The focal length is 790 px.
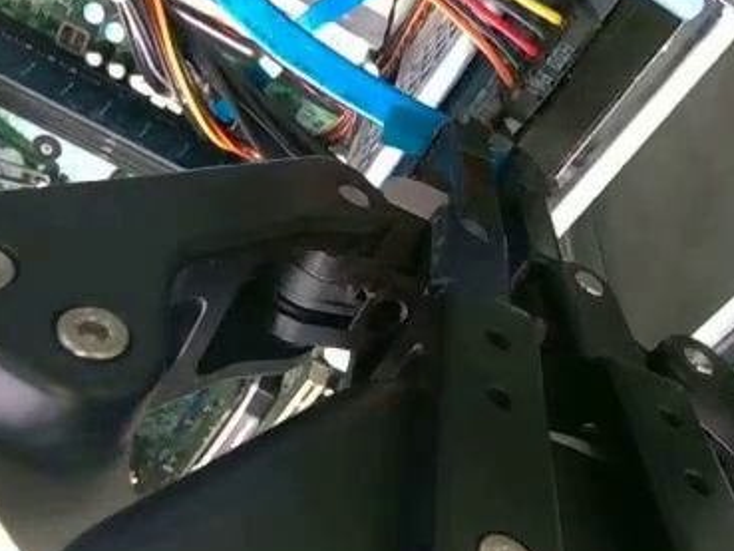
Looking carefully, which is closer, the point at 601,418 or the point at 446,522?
the point at 446,522

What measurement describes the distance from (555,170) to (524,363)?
0.090 meters

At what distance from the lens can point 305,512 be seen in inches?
2.76

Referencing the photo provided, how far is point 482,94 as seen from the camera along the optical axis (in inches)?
6.45

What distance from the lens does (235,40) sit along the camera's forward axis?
26.0 centimetres

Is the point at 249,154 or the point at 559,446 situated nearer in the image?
the point at 559,446

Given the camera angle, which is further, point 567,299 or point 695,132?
point 695,132

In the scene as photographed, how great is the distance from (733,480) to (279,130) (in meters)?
0.194

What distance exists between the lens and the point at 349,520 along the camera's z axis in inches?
2.80

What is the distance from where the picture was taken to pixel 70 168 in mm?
349

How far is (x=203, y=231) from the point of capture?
0.300 feet

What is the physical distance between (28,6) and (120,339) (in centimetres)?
27.6

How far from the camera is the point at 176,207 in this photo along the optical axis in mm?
93

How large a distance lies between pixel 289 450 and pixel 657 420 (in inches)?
1.70

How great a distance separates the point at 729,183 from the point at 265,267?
0.164 m

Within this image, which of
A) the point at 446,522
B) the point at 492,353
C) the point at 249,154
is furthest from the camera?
the point at 249,154

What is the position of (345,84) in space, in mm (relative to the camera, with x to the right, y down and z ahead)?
(-4, -38, 155)

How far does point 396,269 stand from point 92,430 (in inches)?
2.07

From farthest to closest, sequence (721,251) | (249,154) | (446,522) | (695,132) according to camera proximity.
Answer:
(249,154) → (695,132) → (721,251) → (446,522)

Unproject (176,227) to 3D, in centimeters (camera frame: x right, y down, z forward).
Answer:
(-2.1, -0.5, 9.0)

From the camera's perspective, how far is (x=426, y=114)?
15.5 centimetres

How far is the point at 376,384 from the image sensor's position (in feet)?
0.288

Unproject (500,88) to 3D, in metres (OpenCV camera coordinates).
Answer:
(0.027, -0.038, 0.159)
